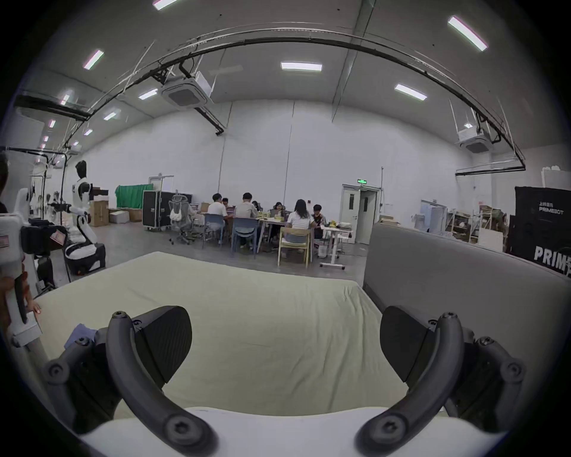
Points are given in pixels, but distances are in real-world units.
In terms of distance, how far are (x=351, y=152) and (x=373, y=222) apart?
9.089 ft

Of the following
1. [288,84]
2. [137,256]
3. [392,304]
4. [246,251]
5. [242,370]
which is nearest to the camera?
[242,370]

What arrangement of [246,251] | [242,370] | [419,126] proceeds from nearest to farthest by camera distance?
1. [242,370]
2. [246,251]
3. [419,126]

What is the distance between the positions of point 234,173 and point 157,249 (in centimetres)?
400.4

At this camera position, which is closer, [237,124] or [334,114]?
[334,114]

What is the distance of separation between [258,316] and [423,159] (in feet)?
27.566

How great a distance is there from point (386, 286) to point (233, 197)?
5986mm

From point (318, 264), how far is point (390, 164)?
523.6 centimetres

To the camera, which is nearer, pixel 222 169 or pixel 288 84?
pixel 288 84

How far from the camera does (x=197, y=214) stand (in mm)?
4211

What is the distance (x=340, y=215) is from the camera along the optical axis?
5.948 m

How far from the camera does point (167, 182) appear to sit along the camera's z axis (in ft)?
20.284

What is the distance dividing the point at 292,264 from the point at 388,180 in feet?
17.017

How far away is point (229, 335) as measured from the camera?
0.601 m

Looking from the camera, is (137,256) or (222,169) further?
(222,169)

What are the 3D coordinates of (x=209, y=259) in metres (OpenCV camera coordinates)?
(-1.376, 0.560, 2.848)

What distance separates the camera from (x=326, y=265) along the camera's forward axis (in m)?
3.141

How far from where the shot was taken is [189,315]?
668 millimetres

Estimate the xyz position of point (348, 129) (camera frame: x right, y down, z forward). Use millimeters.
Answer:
(2425, -3803, 5467)

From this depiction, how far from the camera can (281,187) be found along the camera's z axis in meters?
5.900

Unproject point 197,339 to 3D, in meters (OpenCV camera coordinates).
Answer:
(-0.355, 0.445, 0.532)

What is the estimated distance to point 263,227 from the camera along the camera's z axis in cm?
366.7

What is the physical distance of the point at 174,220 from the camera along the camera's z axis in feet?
10.724
